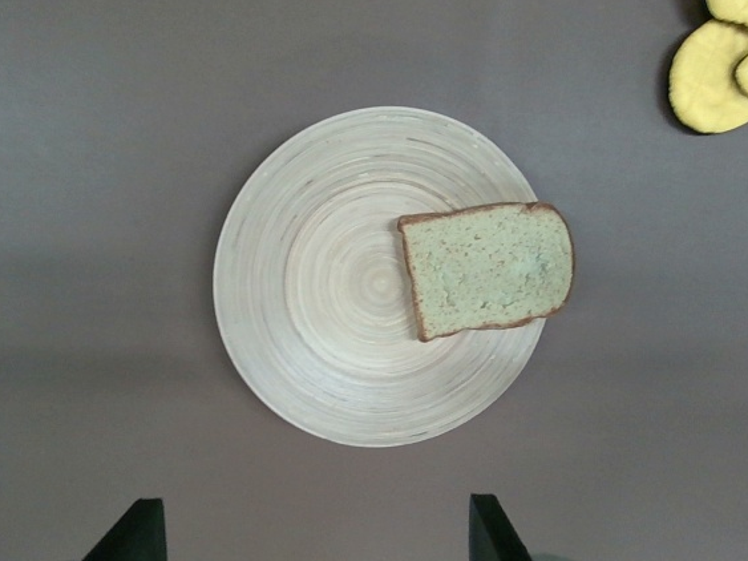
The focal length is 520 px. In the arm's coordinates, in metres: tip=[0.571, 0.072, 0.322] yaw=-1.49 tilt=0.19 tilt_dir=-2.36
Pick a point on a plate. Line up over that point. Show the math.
Plate: at (314, 311)
Where the gripper would land: (298, 302)
Gap right in the image ~ 0.014 m
Gap up in the image ~ -0.010 m
Image right, in the arm's axes = (cos(yaw), sin(yaw)) = (cos(-1.49), sin(-1.49)) = (0.081, -0.997)
Image up, in the arm's axes = (-sin(yaw), cos(yaw)) = (0.997, 0.081)
Move = gap right * image right + gap up * image up = 0.014 * (0.081, -0.997) + (-0.010) * (0.997, 0.081) = (-0.009, -0.015) m
Goal = tip + move = (0.571, 0.072) + (-0.009, -0.015) = (0.562, 0.057) m
Distance to move = sqrt((-0.009)**2 + (-0.015)**2) = 0.017 m
Lined up already (within 0.02 m)? 0.017 < 0.02, so yes
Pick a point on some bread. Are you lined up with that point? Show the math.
Bread: at (488, 266)
Where the gripper would land: (298, 302)
Gap right in the image ~ 0.167 m
Gap up in the image ~ 0.032 m
Image right, in the arm's axes = (cos(yaw), sin(yaw)) = (cos(-1.49), sin(-1.49)) = (0.081, -0.997)
Image up, in the arm's axes = (-sin(yaw), cos(yaw)) = (0.997, 0.081)
Move = gap right * image right + gap up * image up = 0.167 * (0.081, -0.997) + 0.032 * (0.997, 0.081) = (0.045, -0.164) m
Goal = tip + move = (0.571, 0.072) + (0.045, -0.164) = (0.616, -0.092) m
Distance to move = sqrt(0.045**2 + (-0.164)**2) = 0.170 m
Lined up (within 0.02 m)? 0.170 >= 0.02, so no
